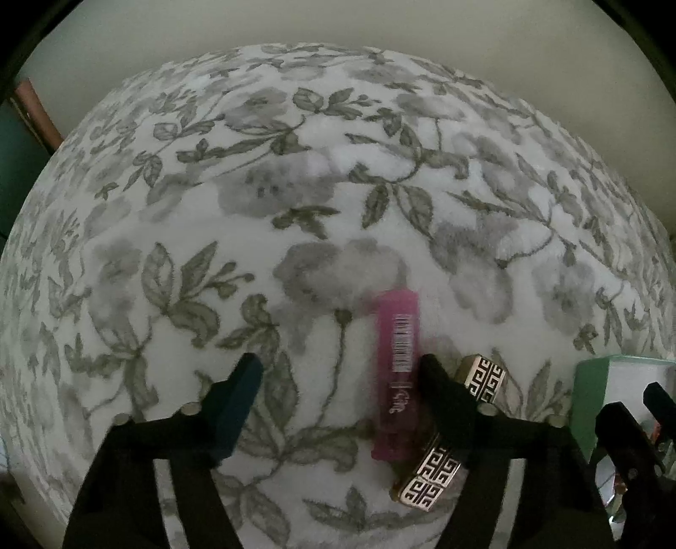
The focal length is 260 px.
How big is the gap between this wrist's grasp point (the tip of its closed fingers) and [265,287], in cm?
5.1

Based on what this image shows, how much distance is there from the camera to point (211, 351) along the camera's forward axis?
12.0 centimetres

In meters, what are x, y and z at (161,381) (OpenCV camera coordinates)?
(-0.097, 0.051, 0.113)

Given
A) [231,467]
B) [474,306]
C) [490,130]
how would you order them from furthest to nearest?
1. [490,130]
2. [474,306]
3. [231,467]

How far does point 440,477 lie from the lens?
0.09 metres

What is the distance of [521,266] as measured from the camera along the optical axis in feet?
0.44

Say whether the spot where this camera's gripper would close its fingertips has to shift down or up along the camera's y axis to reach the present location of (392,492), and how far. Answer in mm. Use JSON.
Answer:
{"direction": "down", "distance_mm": 63}

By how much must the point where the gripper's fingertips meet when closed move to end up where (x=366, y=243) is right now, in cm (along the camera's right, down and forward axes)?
(1.6, -6.0, 0.7)

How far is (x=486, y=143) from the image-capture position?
16.8cm

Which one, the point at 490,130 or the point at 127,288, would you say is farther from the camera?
the point at 490,130

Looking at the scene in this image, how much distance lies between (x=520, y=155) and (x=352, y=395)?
0.24 metres

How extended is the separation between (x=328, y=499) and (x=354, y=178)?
0.18 m

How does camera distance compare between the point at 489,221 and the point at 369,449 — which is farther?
the point at 489,221

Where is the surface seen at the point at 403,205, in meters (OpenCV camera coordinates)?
(0.038, -0.049, 0.140)

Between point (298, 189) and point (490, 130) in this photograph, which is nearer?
point (298, 189)

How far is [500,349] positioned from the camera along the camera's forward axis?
0.396ft

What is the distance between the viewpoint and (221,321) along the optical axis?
125 millimetres

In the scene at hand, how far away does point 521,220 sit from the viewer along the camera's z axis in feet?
0.43

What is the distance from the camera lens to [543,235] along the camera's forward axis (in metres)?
0.13

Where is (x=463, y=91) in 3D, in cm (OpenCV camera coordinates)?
(13.9, -21.8, 19.7)

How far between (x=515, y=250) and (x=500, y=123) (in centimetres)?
16.1

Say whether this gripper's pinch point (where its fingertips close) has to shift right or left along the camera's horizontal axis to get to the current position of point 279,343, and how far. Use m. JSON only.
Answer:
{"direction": "left", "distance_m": 0.027}

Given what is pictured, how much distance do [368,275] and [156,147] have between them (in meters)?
0.23

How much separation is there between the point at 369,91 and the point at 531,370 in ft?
0.84

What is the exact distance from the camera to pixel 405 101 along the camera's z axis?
18.3 cm

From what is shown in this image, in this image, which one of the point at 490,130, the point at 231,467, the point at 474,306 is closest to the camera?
the point at 231,467

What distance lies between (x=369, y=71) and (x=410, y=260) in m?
0.23
